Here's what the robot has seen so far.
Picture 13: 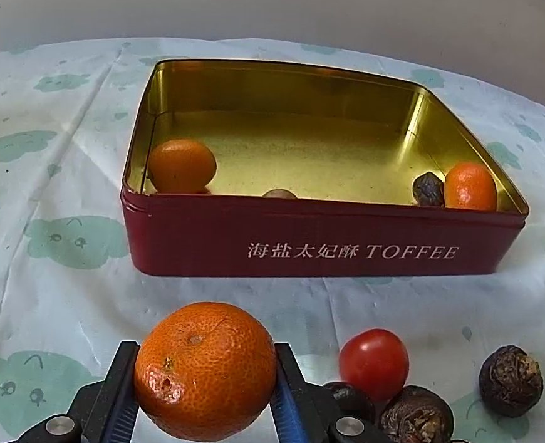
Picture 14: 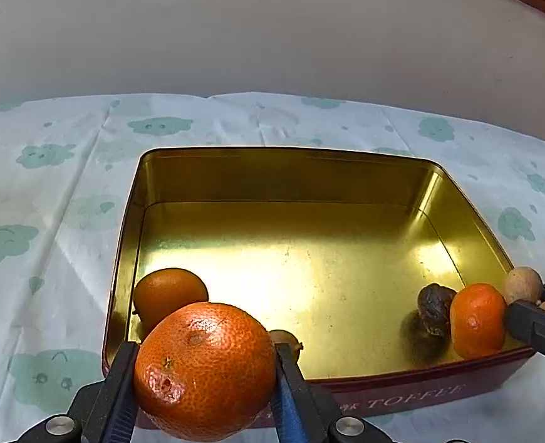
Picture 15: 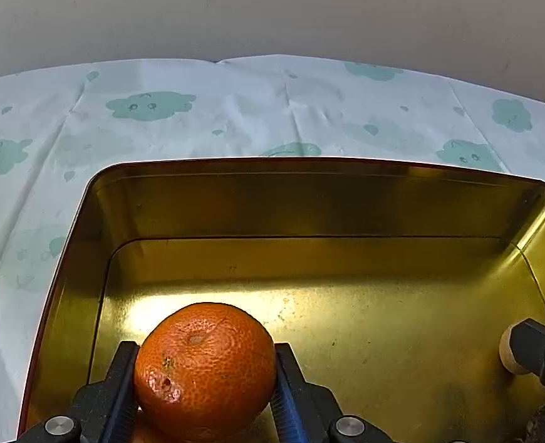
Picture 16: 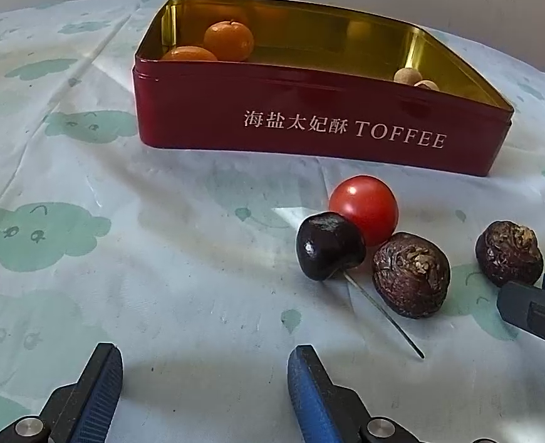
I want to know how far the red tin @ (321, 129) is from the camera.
206 mm
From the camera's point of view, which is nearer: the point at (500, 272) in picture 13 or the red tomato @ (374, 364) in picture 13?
the red tomato @ (374, 364) in picture 13
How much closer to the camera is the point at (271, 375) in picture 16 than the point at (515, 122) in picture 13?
338 mm
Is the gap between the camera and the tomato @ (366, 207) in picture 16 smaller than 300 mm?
yes
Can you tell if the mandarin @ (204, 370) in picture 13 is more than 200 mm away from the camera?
no
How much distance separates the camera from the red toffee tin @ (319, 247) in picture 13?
187 mm
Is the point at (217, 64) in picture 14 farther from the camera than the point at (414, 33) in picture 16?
yes
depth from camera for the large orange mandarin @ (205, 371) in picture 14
90 mm
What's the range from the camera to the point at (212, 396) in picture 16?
114 mm
